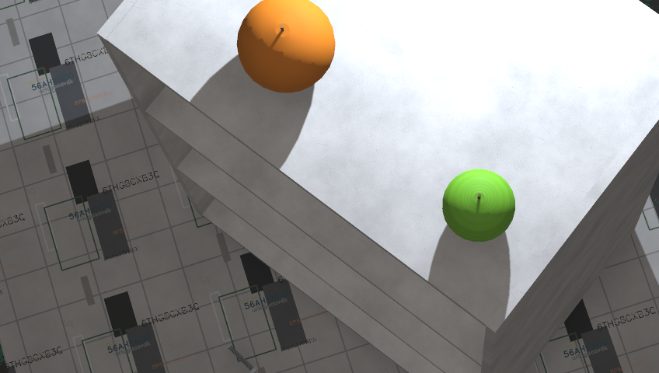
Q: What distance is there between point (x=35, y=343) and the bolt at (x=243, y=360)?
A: approximately 0.8 ft
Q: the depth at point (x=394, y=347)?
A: approximately 8.0 ft
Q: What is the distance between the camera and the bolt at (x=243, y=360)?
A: approximately 8.0 ft
